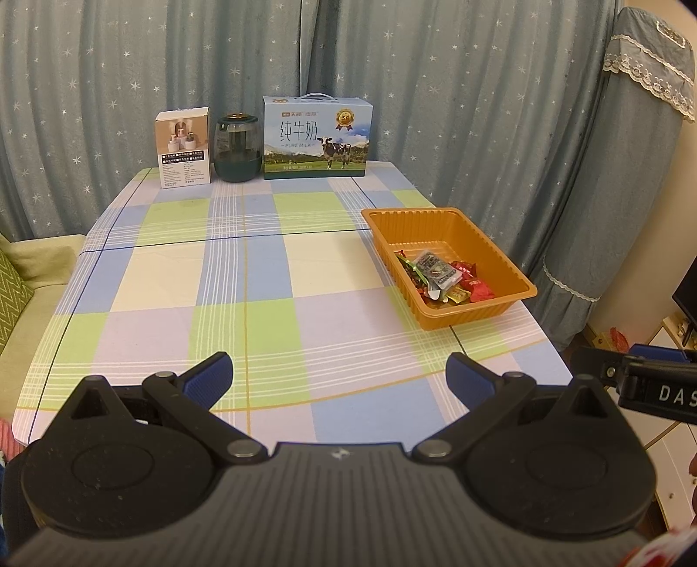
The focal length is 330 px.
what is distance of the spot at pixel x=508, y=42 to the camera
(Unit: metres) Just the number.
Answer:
0.842
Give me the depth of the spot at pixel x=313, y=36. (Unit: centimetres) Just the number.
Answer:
73.4
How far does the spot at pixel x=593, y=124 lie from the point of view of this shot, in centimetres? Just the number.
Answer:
98.1
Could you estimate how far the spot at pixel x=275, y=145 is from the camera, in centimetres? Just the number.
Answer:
74.9
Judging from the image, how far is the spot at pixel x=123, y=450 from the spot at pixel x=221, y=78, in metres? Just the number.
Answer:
1.049
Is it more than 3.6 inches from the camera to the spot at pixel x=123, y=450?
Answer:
No
